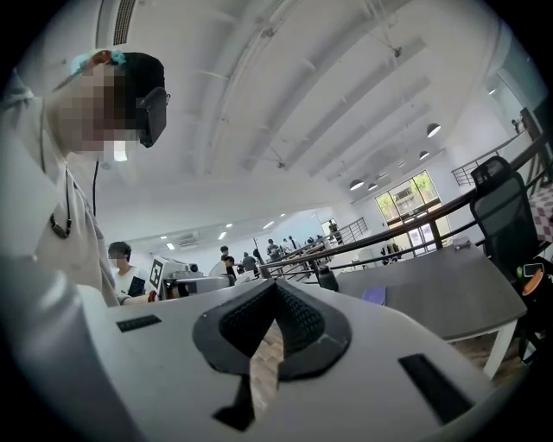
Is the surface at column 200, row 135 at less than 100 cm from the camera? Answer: No.
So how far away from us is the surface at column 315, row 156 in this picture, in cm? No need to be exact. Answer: 392
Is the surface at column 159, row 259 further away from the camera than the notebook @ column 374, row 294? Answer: No.
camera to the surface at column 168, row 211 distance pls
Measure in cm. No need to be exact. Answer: 203
